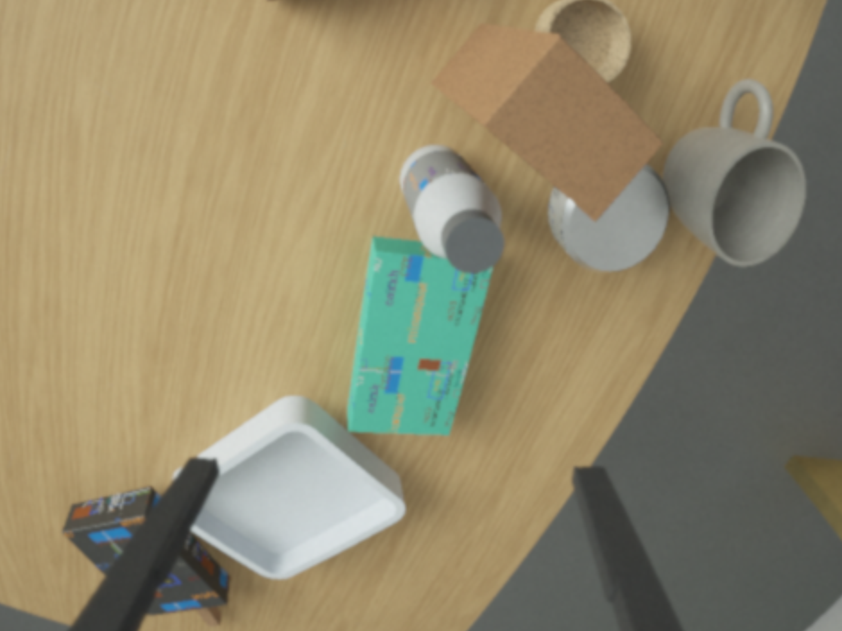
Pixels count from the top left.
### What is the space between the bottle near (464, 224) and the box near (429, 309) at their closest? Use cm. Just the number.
2.2

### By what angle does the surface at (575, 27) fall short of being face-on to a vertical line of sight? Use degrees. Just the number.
0

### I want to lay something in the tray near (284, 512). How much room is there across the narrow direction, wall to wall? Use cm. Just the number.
13.4

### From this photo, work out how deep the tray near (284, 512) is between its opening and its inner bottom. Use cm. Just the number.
2.6

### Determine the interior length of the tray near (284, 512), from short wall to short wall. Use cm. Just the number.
15.5

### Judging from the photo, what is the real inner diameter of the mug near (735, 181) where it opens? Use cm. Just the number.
8.4

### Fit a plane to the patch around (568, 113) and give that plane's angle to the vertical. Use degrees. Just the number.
90

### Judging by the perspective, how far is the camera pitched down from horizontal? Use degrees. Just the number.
59

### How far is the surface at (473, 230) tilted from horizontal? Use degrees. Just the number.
1

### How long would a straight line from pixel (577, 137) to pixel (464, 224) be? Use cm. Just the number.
6.9

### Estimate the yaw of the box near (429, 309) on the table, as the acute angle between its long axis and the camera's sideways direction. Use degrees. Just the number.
80

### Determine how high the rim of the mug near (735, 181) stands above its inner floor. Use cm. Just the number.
7.2

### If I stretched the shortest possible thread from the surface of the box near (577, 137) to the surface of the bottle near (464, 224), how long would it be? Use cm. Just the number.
2.4

